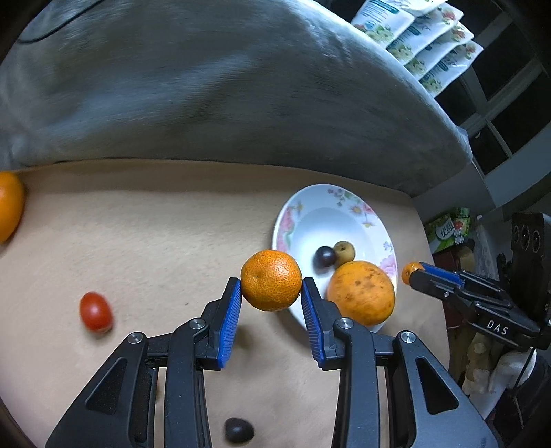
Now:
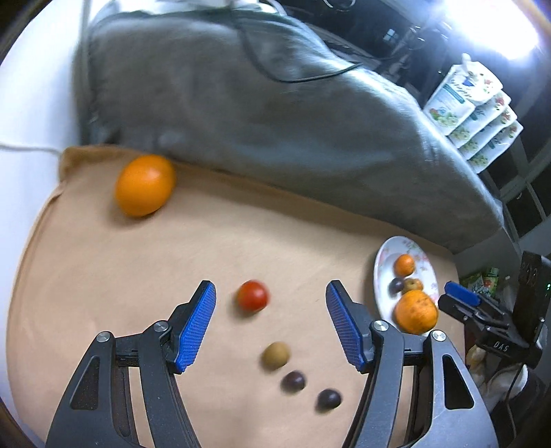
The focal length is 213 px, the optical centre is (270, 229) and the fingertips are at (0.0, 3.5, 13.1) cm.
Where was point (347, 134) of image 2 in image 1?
[166, 50]
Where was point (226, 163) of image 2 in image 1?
[53, 153]
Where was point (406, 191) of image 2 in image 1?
[310, 114]
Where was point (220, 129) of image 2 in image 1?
[32, 118]
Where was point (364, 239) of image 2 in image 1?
[260, 198]
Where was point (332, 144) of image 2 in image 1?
[149, 73]
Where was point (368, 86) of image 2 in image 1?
out of view
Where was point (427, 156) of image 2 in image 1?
[327, 49]
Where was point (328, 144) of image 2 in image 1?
[143, 77]
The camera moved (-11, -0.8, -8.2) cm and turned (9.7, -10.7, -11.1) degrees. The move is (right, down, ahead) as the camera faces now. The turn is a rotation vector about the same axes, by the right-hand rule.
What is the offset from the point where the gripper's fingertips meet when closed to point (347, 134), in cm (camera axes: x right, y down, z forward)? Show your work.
Same point in image 1: (166, 50)
Lens distortion: too large to triangulate
Estimated depth ≈ 19.8 cm
Right of the camera ≈ 8.2 cm
Down from the camera ≈ -10.0 cm
Offset = (right, down, depth) - fingertips = (8.2, -10.0, 19.8) - (0.0, 3.5, 13.1) = (8.2, -13.5, 6.7) cm
Between the fingers? no
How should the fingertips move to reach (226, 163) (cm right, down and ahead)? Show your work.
Same point in image 1: (53, 153)
Lens distortion: too large to triangulate
Estimated depth ≈ 23.8 cm
Right of the camera ≈ -5.2 cm
Down from the camera ≈ -7.7 cm
Offset = (right, down, depth) - fingertips = (-5.2, -7.7, 23.8) - (0.0, 3.5, 13.1) = (-5.2, -11.2, 10.7) cm
Between the fingers? no
